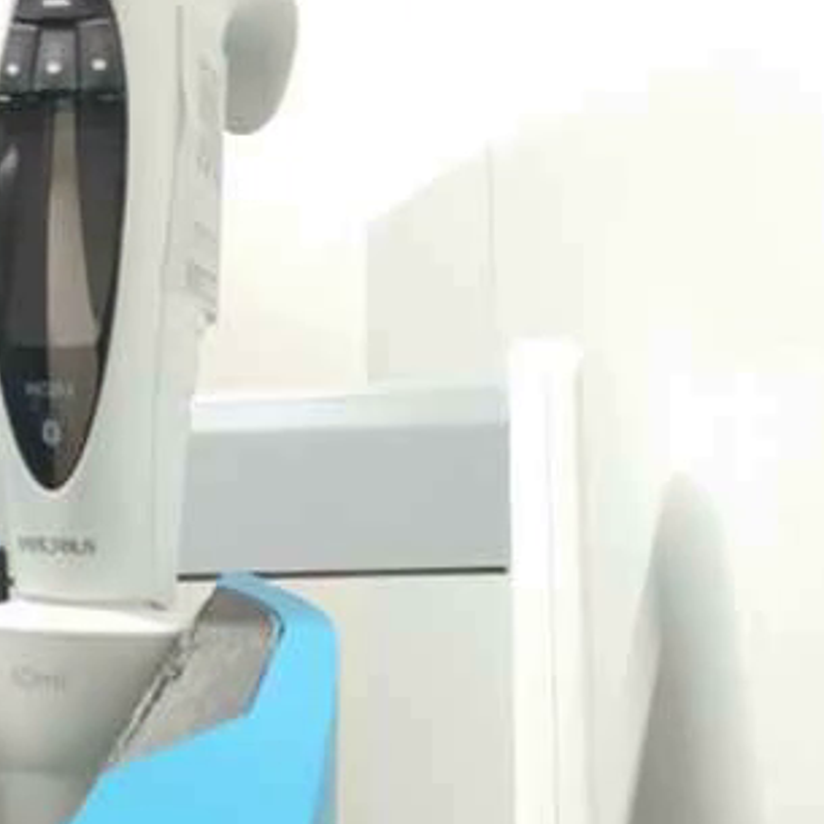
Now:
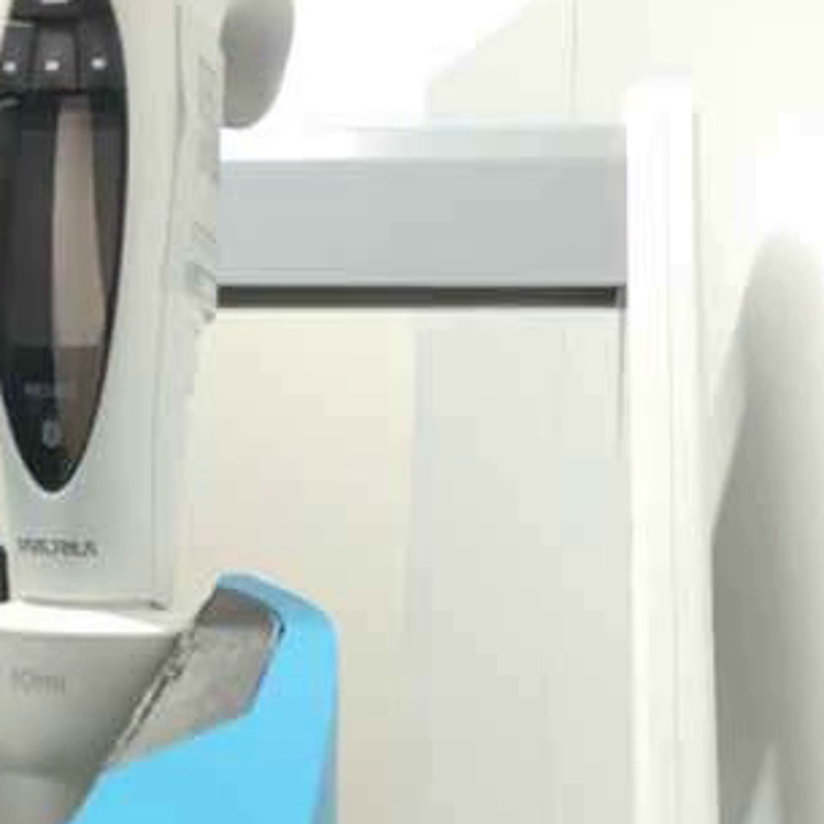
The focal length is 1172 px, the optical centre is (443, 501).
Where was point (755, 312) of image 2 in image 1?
[665, 551]
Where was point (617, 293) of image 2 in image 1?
[504, 572]
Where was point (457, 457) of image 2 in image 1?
[409, 617]
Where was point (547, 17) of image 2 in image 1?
[468, 188]
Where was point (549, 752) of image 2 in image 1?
out of view
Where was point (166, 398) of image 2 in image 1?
moved
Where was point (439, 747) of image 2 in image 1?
out of view
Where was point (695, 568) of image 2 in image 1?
out of view
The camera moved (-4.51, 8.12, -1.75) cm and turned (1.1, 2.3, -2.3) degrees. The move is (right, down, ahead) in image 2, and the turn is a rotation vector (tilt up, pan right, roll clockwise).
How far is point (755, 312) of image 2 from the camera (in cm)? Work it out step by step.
In image 1: (665, 551)
Lens distortion: small
With the camera's turn undone = (665, 551) rotated by (-1.1, -2.3, 2.3) degrees = (614, 581)
Disparity in y = 581 - 312 = 269 px
Pixels from centre = 581 - 501 = 80 px
Depth = (focal length · move down - pixels from centre · move ahead) / disparity = (1172 · 8.12 - 80 · (-1.75)) / 269 = (9516.64 - (-140)) / 269 = 9656.64 / 269 = 35.9 cm
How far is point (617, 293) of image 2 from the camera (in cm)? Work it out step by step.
In image 1: (504, 572)
Lens distortion: small
With the camera's turn undone = (504, 572) rotated by (-1.1, -2.3, 2.3) degrees = (454, 596)
Disparity in y = 596 - 293 = 303 px
Pixels from centre = 596 - 501 = 95 px
Depth = (focal length · move down - pixels from centre · move ahead) / disparity = (1172 · 8.12 - 95 · (-1.75)) / 303 = (9516.64 - (-166.25)) / 303 = 9682.89 / 303 = 32.0 cm
